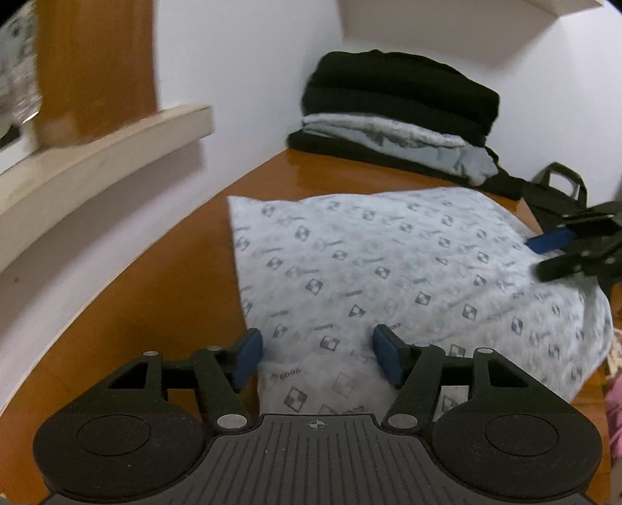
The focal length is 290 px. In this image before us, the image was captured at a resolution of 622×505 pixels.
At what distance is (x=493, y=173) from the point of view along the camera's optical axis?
39.6cm

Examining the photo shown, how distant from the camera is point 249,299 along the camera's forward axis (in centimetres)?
16.9

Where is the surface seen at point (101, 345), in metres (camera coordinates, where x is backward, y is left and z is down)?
(-0.149, 0.149, 0.058)

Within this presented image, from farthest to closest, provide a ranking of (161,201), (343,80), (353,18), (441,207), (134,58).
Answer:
(353,18) > (343,80) > (441,207) > (161,201) > (134,58)

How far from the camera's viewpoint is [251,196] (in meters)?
0.310

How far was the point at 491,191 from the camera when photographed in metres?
0.400

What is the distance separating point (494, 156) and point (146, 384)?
709mm

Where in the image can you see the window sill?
(116, 136)

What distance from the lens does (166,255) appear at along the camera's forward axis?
223 mm

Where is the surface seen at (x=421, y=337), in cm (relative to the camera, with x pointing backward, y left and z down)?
(-15.3, -5.8, 4.4)

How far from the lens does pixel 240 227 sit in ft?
0.707

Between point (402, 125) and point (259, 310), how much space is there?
416 mm

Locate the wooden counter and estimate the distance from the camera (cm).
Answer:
(163,310), 17.9 cm

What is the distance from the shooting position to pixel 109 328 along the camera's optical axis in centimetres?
16.1

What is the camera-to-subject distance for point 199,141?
246mm

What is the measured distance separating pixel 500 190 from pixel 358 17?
53.3cm

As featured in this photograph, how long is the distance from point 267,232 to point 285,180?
0.169 metres

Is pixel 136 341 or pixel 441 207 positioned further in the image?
pixel 441 207

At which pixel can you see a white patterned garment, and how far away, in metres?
(388, 272), 0.195 metres

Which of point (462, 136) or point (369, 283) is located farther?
point (462, 136)
